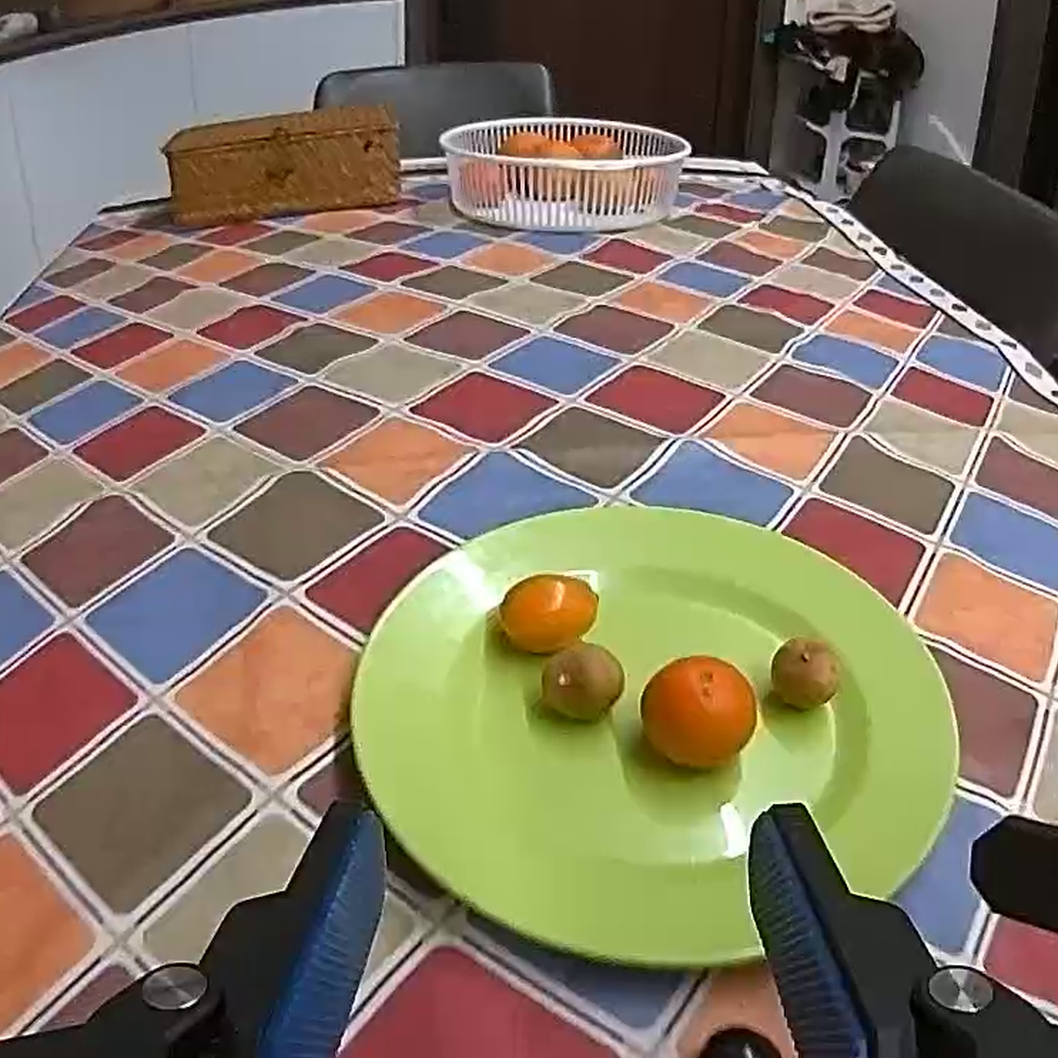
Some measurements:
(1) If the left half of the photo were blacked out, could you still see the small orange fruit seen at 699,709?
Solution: yes
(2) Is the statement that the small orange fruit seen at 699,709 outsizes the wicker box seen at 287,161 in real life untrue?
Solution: yes
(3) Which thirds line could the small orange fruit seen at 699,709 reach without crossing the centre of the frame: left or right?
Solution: right
